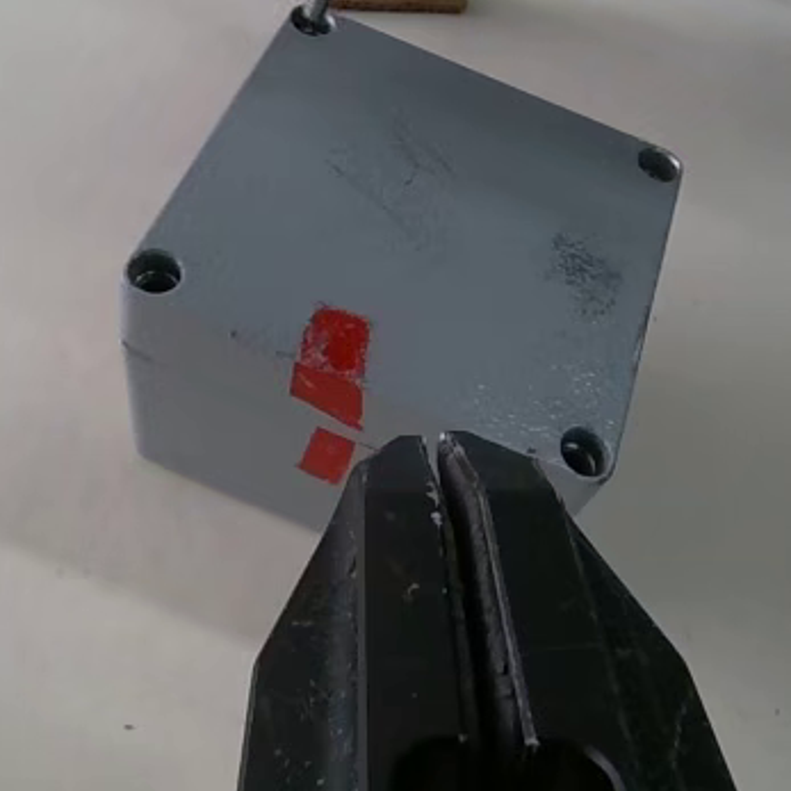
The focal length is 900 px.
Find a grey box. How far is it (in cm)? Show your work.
Pixel: (404, 242)
Edge pixels: (167, 206), (630, 397)
Size in the image = sqrt((630 - 167)^2 + (397 - 206)^2) = 501 px
True size ≈ 7.6 cm
Distance from the camera = focal length * true size / size in the image = 900 * 7.6 / 501 = 13.7 cm
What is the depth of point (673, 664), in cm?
6.6
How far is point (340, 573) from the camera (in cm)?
7.2
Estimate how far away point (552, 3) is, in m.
0.264
